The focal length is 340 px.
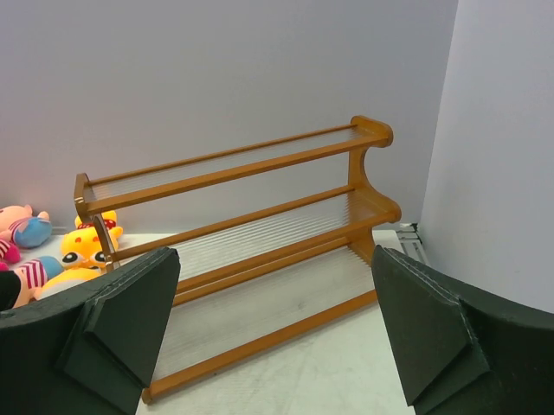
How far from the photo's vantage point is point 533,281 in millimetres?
444

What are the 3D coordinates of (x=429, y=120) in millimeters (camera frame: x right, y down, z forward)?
(336, -187, 737)

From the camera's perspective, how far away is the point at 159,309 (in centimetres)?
13.1

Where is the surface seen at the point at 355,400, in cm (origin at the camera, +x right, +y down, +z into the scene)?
(11.4, 27.6, 48.0)

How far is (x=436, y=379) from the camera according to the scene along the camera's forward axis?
0.090 meters

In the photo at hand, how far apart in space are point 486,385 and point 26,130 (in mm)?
1006

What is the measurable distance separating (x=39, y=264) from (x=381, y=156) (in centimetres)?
77.0

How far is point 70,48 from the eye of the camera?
2.322ft

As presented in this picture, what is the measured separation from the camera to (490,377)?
0.068 metres

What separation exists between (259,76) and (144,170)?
33.8 centimetres

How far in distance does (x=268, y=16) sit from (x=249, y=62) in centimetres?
9.3

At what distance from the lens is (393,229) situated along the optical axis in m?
0.855

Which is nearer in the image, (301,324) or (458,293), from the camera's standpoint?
(458,293)

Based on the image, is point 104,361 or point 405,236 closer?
point 104,361

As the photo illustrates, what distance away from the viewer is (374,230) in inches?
33.77

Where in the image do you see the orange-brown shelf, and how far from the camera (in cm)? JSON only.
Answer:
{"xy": [260, 225], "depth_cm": 67.8}

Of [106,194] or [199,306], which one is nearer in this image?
[106,194]

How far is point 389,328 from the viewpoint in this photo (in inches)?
5.10
